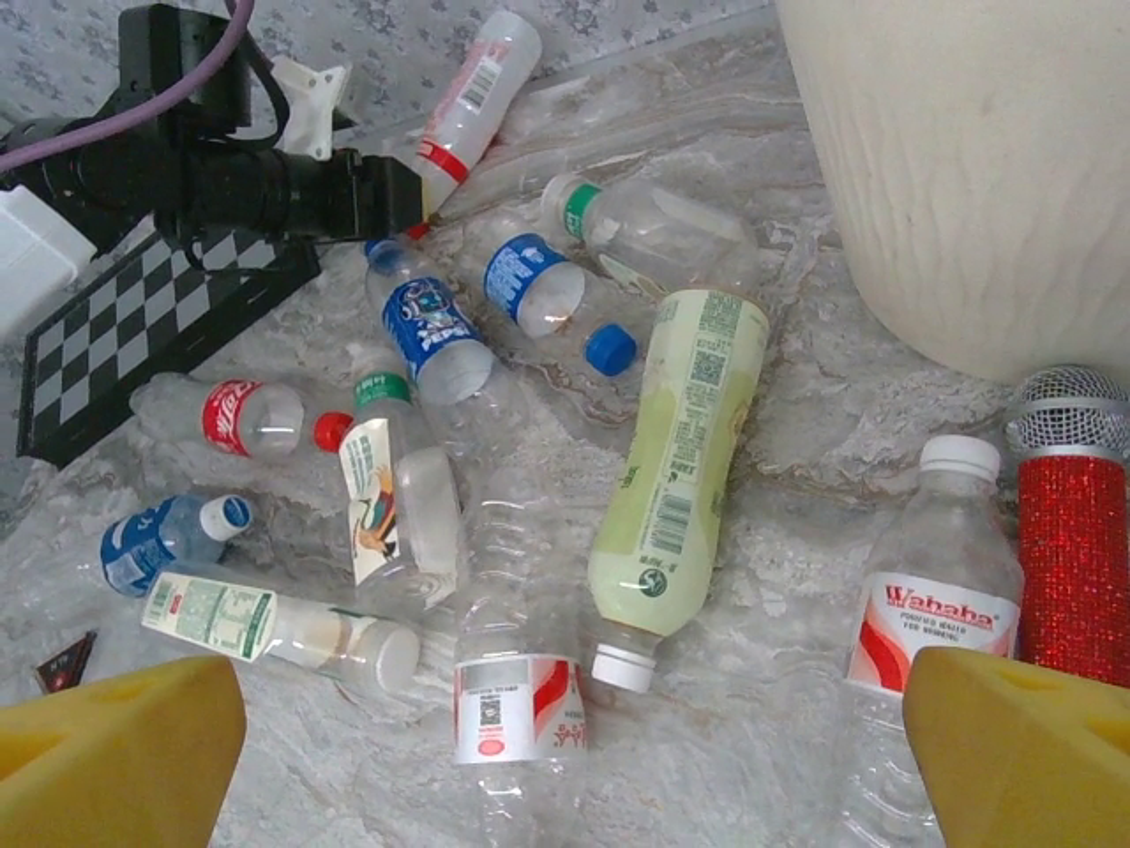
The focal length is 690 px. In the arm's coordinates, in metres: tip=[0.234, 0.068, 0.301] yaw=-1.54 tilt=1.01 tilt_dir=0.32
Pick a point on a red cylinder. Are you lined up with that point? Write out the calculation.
Red cylinder: pixel (1074, 566)
Going straight down, the gripper lands at: (829, 761)
Offset right in the image ~ 0.112 m
Offset up in the image ~ 0.066 m
Image right, in the arm's axes = (cos(yaw), sin(yaw)) = (cos(-1.54), sin(-1.54)) = (0.031, -1.000)
Image up, in the arm's axes = (-sin(yaw), cos(yaw)) = (1.000, 0.031)
Move = offset right * image right + offset up * image up = 0.112 * (0.031, -1.000) + 0.066 * (1.000, 0.031) = (0.069, -0.110) m
New position = tip + move = (0.234, 0.068) + (0.069, -0.110) = (0.303, -0.042) m
Distance to move = sqrt(0.069**2 + (-0.110)**2) = 0.130 m
Lined up (within 0.02 m)? 0.130 >= 0.02, so no
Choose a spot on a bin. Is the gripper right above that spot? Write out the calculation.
Bin: pixel (954, 159)
Going straight down, the gripper lands at: (829, 761)
Offset right in the image ~ 0.091 m
Offset up in the image ~ 0.168 m
Image right, in the arm's axes = (cos(yaw), sin(yaw)) = (cos(-1.54), sin(-1.54)) = (0.031, -1.000)
Image up, in the arm's axes = (-sin(yaw), cos(yaw)) = (1.000, 0.031)
Move = offset right * image right + offset up * image up = 0.091 * (0.031, -1.000) + 0.168 * (1.000, 0.031) = (0.171, -0.086) m
New position = tip + move = (0.234, 0.068) + (0.171, -0.086) = (0.405, -0.018) m
Distance to move = sqrt(0.171**2 + (-0.086)**2) = 0.191 m
Lined up (within 0.02 m)? 0.191 >= 0.02, so no
